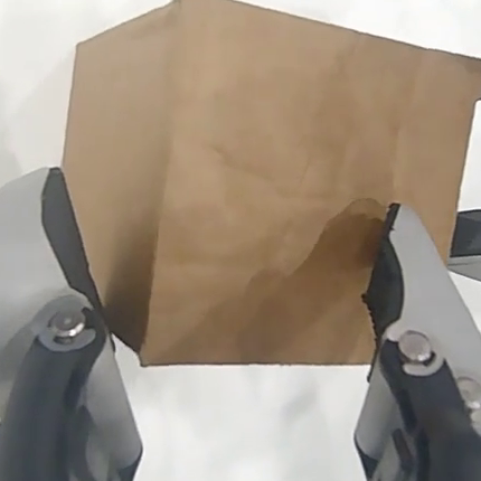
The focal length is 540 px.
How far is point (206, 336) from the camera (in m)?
0.121
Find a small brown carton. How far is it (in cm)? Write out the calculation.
Location: (276, 156)
Edge pixels: (211, 363), (294, 16)
Size in pixels = √((294 − 211)² + (363 − 16)²) = 357 px
True size ≈ 8.0 cm
Depth = focal length × true size / size in pixels = 540 × 8.0 / 357 = 12.1 cm
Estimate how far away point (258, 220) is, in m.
0.122
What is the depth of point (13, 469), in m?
0.069
